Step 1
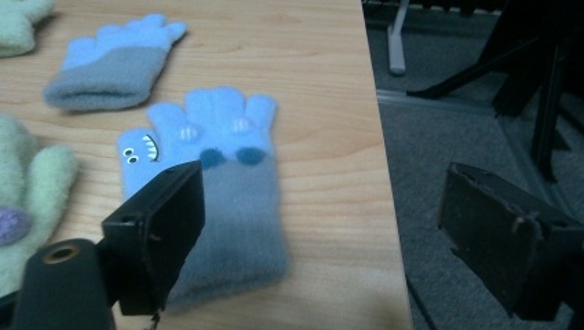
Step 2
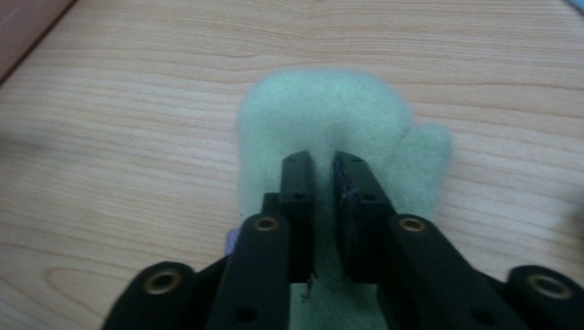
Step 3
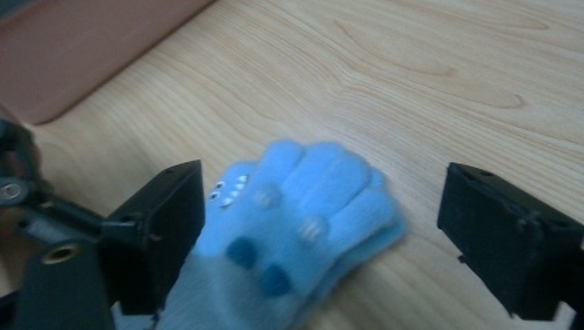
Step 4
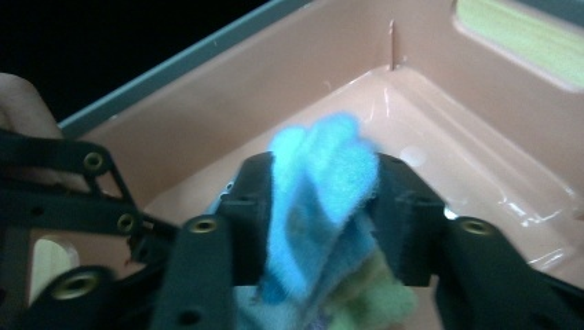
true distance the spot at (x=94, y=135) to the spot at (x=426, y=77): 230 millimeters
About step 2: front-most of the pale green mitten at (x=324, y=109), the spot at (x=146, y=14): the pale green mitten at (x=324, y=109)
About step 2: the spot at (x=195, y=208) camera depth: 126 millimeters
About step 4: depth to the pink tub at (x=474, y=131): 193 millimeters
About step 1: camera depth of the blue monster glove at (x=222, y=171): 138 millimeters
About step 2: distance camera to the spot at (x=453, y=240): 106 millimeters
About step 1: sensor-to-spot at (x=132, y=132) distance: 164 millimeters
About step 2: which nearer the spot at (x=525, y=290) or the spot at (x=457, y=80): the spot at (x=525, y=290)
